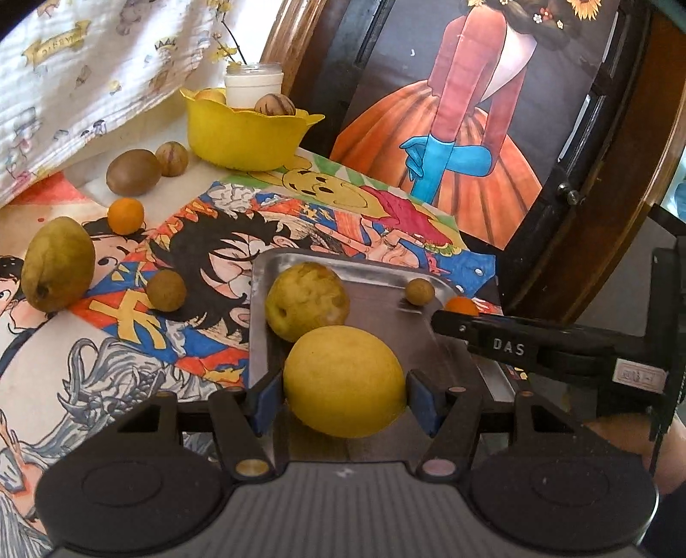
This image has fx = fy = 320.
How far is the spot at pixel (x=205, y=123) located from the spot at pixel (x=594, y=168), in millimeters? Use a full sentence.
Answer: As the crow flies, the spot at pixel (x=205, y=123) to the spot at pixel (x=594, y=168) is 1010 mm.
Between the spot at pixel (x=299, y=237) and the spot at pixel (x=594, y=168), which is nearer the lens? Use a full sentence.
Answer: The nearer to the camera, of the spot at pixel (x=594, y=168) and the spot at pixel (x=299, y=237), is the spot at pixel (x=299, y=237).
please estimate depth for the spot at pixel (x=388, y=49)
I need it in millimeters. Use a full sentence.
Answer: In camera coordinates, the spot at pixel (x=388, y=49) has a depth of 580 mm.
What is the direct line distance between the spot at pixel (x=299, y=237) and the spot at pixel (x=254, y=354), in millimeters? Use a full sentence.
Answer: Between the spot at pixel (x=299, y=237) and the spot at pixel (x=254, y=354), the distance is 176 mm.
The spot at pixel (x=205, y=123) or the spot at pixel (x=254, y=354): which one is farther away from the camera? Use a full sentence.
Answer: Comparing the spot at pixel (x=254, y=354) and the spot at pixel (x=205, y=123), the more distant object is the spot at pixel (x=205, y=123).
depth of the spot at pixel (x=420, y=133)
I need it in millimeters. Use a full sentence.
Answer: The estimated depth of the spot at pixel (x=420, y=133) from the camera is 707 mm.
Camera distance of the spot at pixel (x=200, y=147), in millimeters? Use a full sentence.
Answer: The distance between the camera and the spot at pixel (x=200, y=147) comes out to 365 mm.
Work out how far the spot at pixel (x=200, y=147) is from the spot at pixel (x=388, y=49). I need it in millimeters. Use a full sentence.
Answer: Measured in 3D, the distance from the spot at pixel (x=200, y=147) to the spot at pixel (x=388, y=49) is 531 mm.
